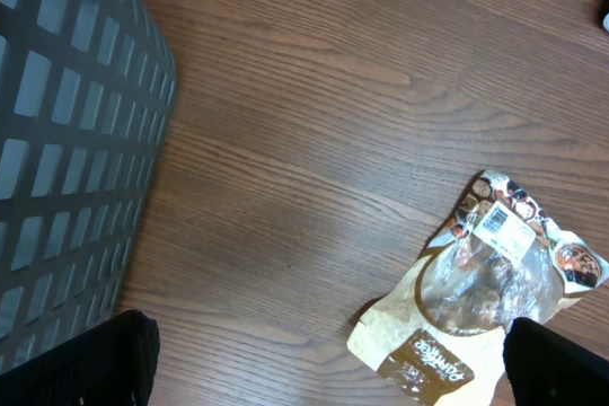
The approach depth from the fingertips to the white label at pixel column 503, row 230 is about 23.1 centimetres.
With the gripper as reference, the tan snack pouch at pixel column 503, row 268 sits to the right.
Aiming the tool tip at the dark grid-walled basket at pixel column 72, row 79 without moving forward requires 12.7 centimetres left and 4.8 centimetres up.
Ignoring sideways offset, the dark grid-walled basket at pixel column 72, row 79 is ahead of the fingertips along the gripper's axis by 11.8 centimetres.
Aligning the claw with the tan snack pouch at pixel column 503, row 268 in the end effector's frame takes 16.6 centimetres right and 13.4 centimetres down.
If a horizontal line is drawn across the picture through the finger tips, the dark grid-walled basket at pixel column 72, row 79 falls above it.
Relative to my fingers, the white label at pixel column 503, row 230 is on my right.
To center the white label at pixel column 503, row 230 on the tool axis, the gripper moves 16.7 centimetres right and 10.3 centimetres down.
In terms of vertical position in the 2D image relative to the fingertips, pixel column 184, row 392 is further down.
